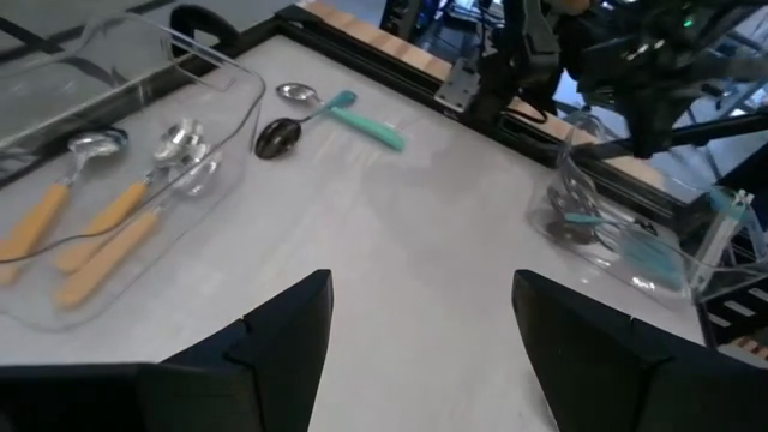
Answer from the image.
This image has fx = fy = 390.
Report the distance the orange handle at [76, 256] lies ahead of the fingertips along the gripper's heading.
approximately 7.5 inches
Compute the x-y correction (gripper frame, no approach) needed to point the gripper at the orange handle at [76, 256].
10.5 inches to the left, then 3.2 inches down
